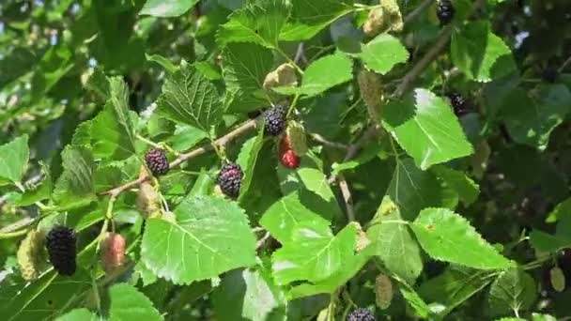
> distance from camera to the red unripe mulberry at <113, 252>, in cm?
around 71.2 cm
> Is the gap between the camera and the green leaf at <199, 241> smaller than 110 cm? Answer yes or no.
yes
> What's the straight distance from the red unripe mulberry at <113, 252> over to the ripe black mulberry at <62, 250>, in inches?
around 1.0 in
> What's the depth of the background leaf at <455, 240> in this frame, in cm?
around 71.1 cm
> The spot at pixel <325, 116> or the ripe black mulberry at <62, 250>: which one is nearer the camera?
the ripe black mulberry at <62, 250>
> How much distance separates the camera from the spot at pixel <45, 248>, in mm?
around 722 mm
